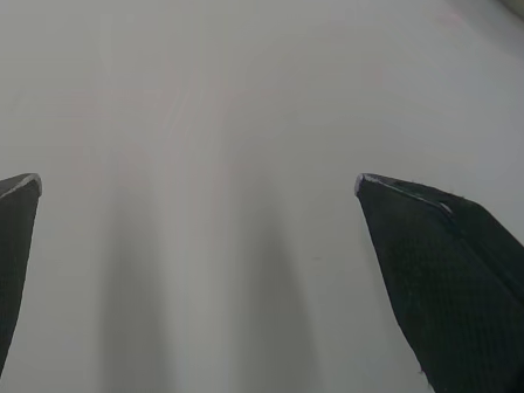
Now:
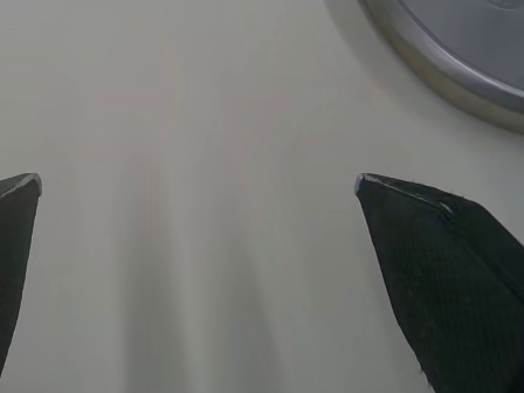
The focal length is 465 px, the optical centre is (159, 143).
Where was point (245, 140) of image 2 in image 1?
[308, 70]
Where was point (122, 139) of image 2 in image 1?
[171, 69]
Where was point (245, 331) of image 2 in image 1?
[312, 271]
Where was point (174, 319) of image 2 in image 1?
[234, 258]
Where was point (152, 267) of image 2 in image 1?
[208, 202]
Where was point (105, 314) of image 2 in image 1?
[158, 250]
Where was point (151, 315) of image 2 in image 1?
[208, 252]
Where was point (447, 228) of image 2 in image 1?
on the gripper
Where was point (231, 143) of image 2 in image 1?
[292, 73]
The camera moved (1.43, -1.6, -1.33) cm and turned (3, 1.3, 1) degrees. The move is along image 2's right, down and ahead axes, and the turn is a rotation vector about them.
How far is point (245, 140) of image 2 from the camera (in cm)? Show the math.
Same point in image 1: (308, 70)
Lens distortion: small
Corrected for the turn = (308, 70) rotated by (-3, -1.3, -1) degrees = (294, 93)
Disparity in x = 294 - 245 = 49 px
Pixels from centre = 294 - 159 = 135 px
Depth = (focal length * move right - pixels from centre * move ahead) / disparity = (465 * 1.43 - 135 * (-1.33)) / 49 = (664.95 - (-179.55)) / 49 = 844.5 / 49 = 17.2 cm
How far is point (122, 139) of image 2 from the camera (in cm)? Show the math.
Same point in image 1: (171, 69)
Lens distortion: small
Corrected for the turn = (171, 69) rotated by (-3, -1.3, -1) degrees = (159, 94)
Disparity in y = 94 - 139 = -45 px
Pixels from centre = 94 - 143 = -49 px
Depth = (focal length * move down - pixels from centre * move ahead) / disparity = (465 * (-1.6) - (-49) * (-1.33)) / (-45) = (-744 - 65.17) / (-45) = -809.17 / (-45) = 18.0 cm
